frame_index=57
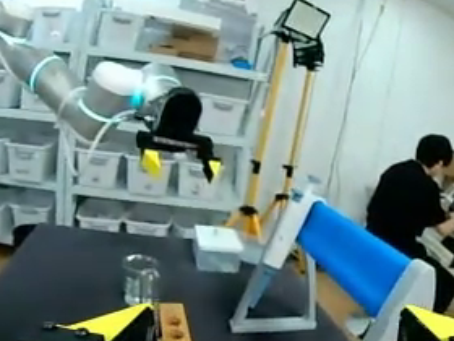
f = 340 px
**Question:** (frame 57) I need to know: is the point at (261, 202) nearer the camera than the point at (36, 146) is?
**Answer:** No.

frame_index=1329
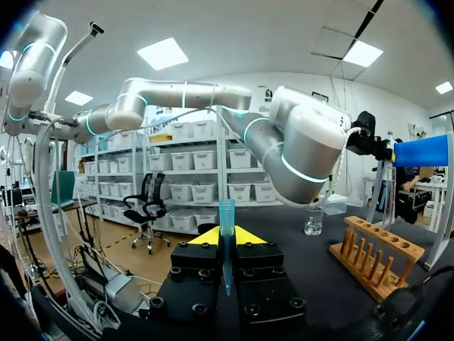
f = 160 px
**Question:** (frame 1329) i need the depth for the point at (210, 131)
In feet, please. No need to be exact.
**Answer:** 7 feet.

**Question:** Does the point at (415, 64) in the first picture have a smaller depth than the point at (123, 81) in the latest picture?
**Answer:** No.

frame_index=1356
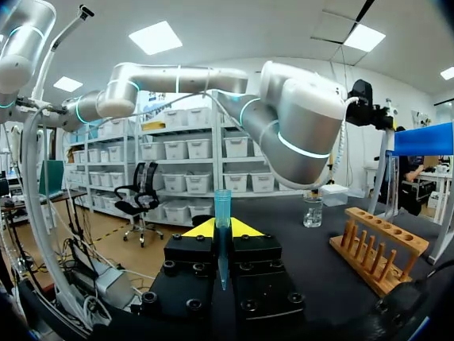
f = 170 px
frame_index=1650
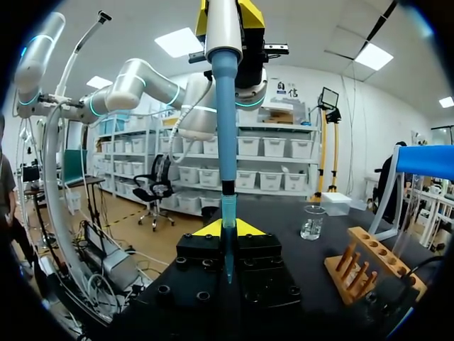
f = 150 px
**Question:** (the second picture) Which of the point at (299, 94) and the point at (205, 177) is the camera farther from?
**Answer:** The point at (205, 177).

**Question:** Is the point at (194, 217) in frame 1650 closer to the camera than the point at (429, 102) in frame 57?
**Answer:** Yes.

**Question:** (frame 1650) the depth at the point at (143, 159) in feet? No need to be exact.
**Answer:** 9 feet.

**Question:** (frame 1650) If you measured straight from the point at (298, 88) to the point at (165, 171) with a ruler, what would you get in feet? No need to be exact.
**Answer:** 8 feet.

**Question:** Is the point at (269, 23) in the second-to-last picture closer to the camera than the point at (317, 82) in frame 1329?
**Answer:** Yes.

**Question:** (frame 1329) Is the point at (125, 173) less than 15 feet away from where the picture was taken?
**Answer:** Yes.

